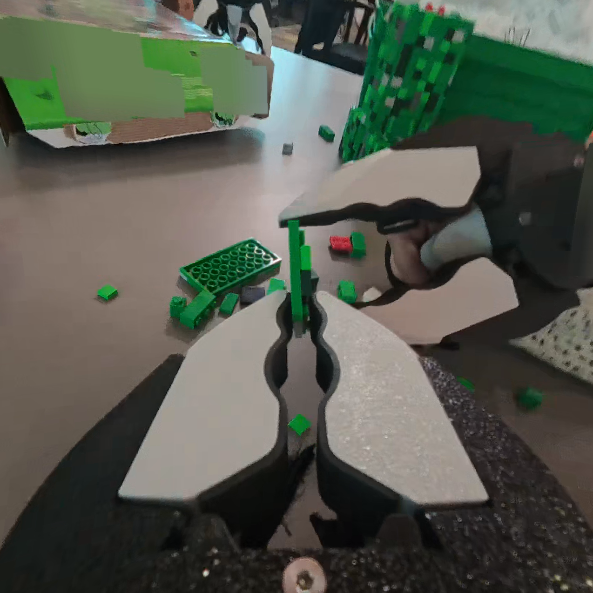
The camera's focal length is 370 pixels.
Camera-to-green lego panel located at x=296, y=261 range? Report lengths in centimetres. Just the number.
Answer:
11.9
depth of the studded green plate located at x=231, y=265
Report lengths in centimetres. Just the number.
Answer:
25.8
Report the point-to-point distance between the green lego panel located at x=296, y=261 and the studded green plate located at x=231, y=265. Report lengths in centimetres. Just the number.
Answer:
14.6
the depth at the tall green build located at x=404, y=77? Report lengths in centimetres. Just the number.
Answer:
35.2
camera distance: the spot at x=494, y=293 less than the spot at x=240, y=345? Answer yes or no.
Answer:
no
